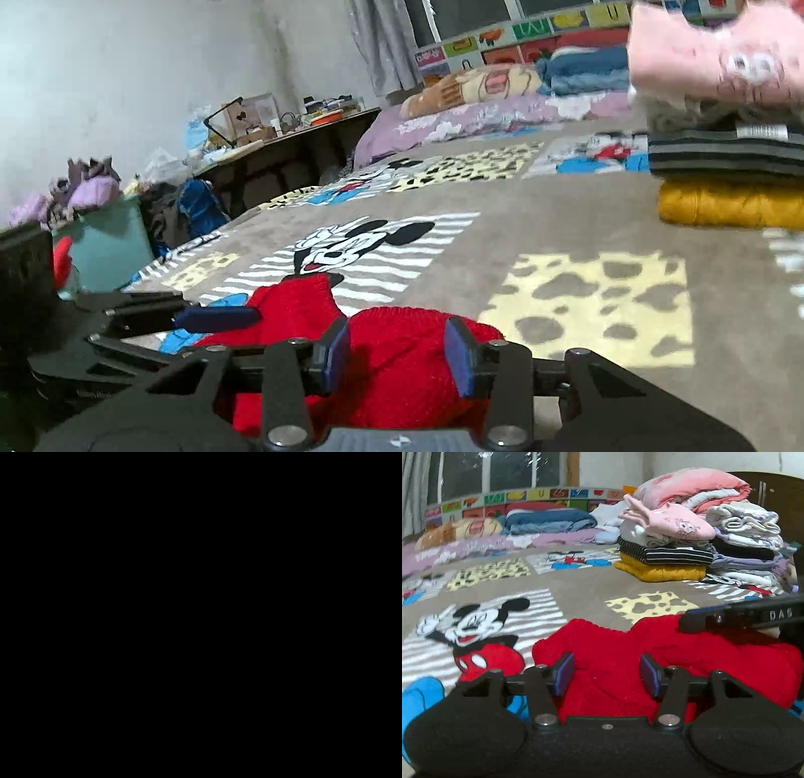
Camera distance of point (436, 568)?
0.758 metres.
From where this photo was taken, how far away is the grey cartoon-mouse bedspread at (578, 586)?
0.434 metres.
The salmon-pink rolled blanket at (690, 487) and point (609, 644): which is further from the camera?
The salmon-pink rolled blanket at (690, 487).
